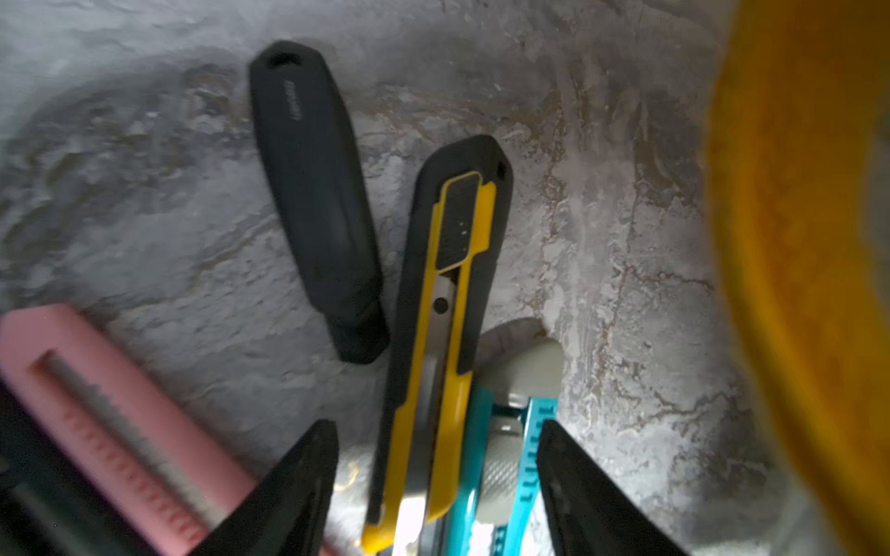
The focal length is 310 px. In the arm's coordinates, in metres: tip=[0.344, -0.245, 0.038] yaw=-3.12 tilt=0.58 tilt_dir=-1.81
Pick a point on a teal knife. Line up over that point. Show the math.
Teal knife: at (506, 457)
Where the gripper would land: (435, 429)
Error right in the picture ≈ 0.025 m
Error up in the picture ≈ -0.011 m
Picture right, in the arm's axes = (cos(yaw), sin(yaw)) = (cos(-3.12), sin(-3.12)) = (-1.000, -0.022)
Picture up, in the arm's axes = (-sin(yaw), cos(yaw)) = (0.022, -1.000)
Move = error right * picture right + error up * picture up = 0.025 * (-1.000, -0.022) + (-0.011) * (0.022, -1.000) = (-0.025, 0.010) m
Target = tip + move = (0.344, -0.245) + (-0.025, 0.010) = (0.319, -0.235) m
Length of the move = sqrt((-0.025)^2 + 0.010^2) = 0.027 m
Lined up to begin with (within 0.02 m)? 0.027 >= 0.02, so no
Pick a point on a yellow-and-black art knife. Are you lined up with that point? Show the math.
Yellow-and-black art knife: at (448, 270)
Where the gripper would land: (435, 429)
Error right in the picture ≈ 0.004 m
Error up in the picture ≈ 0.050 m
Picture right, in the arm's axes = (cos(yaw), sin(yaw)) = (cos(-3.12), sin(-3.12)) = (-1.000, -0.022)
Picture up, in the arm's axes = (-sin(yaw), cos(yaw)) = (0.022, -1.000)
Move = error right * picture right + error up * picture up = 0.004 * (-1.000, -0.022) + 0.050 * (0.022, -1.000) = (-0.003, -0.050) m
Target = tip + move = (0.344, -0.245) + (-0.003, -0.050) = (0.341, -0.295) m
Length of the move = sqrt((-0.003)^2 + (-0.050)^2) = 0.050 m
Lined up (within 0.02 m)? 0.050 >= 0.02, so no
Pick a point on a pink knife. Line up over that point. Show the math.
Pink knife: at (110, 410)
Where the gripper would land: (435, 429)
Error right in the picture ≈ -0.104 m
Error up in the picture ≈ 0.007 m
Picture right, in the arm's axes = (cos(yaw), sin(yaw)) = (cos(-3.12), sin(-3.12)) = (-1.000, -0.022)
Picture up, in the arm's axes = (-sin(yaw), cos(yaw)) = (0.022, -1.000)
Move = error right * picture right + error up * picture up = -0.104 * (-1.000, -0.022) + 0.007 * (0.022, -1.000) = (0.104, -0.005) m
Target = tip + move = (0.344, -0.245) + (0.104, -0.005) = (0.448, -0.250) m
Length of the move = sqrt(0.104^2 + (-0.005)^2) = 0.104 m
Lined up to begin with (within 0.02 m)? 0.104 >= 0.02, so no
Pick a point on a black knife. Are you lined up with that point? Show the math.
Black knife: at (312, 192)
Where the gripper would land: (435, 429)
Error right in the picture ≈ -0.041 m
Error up in the picture ≈ 0.074 m
Picture right, in the arm's axes = (cos(yaw), sin(yaw)) = (cos(-3.12), sin(-3.12)) = (-1.000, -0.022)
Picture up, in the arm's axes = (-sin(yaw), cos(yaw)) = (0.022, -1.000)
Move = error right * picture right + error up * picture up = -0.041 * (-1.000, -0.022) + 0.074 * (0.022, -1.000) = (0.043, -0.073) m
Target = tip + move = (0.344, -0.245) + (0.043, -0.073) = (0.387, -0.318) m
Length of the move = sqrt(0.043^2 + (-0.073)^2) = 0.085 m
Lined up (within 0.02 m)? 0.085 >= 0.02, so no
